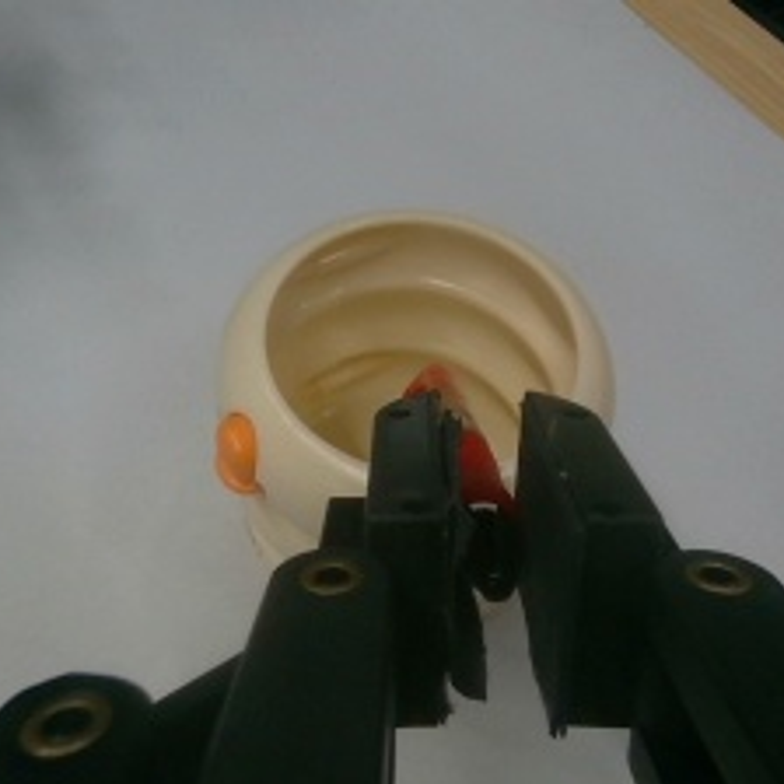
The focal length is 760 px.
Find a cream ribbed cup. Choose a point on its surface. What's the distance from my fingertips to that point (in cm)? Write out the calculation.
Where the fingertips would meet: at (465, 464), depth ≈ 11.2 cm
Cream ribbed cup: at (320, 376), depth ≈ 22.9 cm
Ahead = object depth - fingertip depth = 22.9 - 11.2 = 11.7 cm
Right of the fingertips ≈ -3.4 cm
Down from the fingertips ≈ -1.9 cm
Straight-line distance = √(ahead² + right² + down²) = √(11.7² + (-3.4)² + (-1.9)²) = 12.3 cm
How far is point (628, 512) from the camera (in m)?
0.075
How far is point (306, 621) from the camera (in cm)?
6.5
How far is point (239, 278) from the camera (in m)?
0.320
